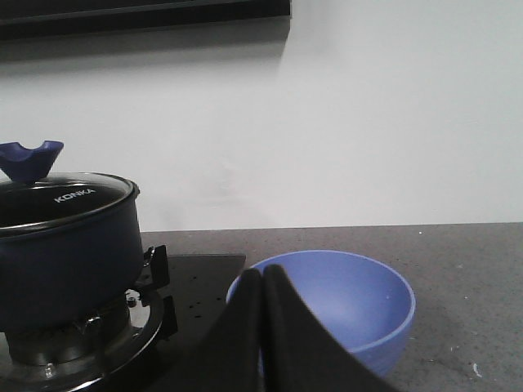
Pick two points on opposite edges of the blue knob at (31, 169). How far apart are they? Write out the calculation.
Actual size ~ 3.2 cm
Opposite edges: (31, 149), (31, 184)
Apparent size = 184 - 149 = 35 px
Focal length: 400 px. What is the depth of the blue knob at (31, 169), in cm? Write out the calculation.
Distance = focal length * actual size / apparent size = 400 * 3.2 / 35 = 36.6 cm
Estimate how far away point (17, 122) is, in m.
0.634
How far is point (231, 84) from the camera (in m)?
0.598
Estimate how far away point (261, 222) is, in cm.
66.5
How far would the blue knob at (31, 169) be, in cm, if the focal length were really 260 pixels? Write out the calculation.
Distance = focal length * actual size / apparent size = 260 * 3.2 / 35 = 23.8 cm
